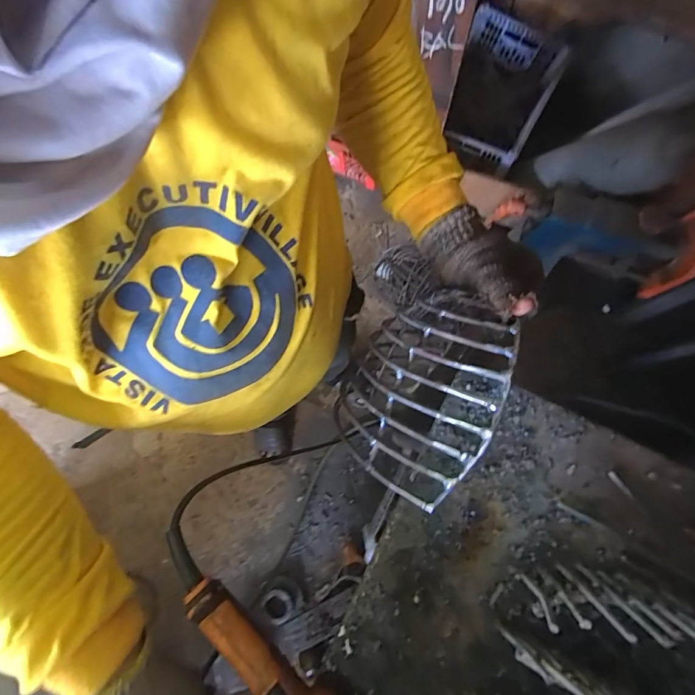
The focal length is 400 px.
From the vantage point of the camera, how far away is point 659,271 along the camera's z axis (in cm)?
95.4

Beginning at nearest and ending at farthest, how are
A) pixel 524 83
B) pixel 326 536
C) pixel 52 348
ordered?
pixel 52 348
pixel 326 536
pixel 524 83

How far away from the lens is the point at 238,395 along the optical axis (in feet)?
1.02

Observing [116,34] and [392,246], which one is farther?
[392,246]

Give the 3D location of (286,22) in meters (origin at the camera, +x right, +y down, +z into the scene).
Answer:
(-0.027, -0.143, 0.175)

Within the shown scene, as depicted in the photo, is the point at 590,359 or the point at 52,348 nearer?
the point at 52,348

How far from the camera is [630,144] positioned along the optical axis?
0.88 metres

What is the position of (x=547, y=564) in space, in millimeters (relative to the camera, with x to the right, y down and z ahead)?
(178, 193, 354)

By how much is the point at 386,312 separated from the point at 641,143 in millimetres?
754

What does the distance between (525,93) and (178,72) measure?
61.11 inches

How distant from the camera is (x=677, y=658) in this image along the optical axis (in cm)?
34.2

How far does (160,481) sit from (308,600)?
573 mm

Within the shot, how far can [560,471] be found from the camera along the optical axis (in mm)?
369

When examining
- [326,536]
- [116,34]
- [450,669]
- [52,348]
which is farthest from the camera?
[326,536]

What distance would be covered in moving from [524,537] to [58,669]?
363 millimetres

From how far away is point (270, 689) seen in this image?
0.993 ft

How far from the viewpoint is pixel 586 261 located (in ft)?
3.55

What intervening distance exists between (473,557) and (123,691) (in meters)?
0.28

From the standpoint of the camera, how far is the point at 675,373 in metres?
1.20

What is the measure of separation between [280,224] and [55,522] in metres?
0.27

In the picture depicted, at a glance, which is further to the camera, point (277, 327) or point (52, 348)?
point (277, 327)

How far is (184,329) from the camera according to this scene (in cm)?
25.2

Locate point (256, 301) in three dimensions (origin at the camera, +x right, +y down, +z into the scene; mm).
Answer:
(-63, -32, 274)
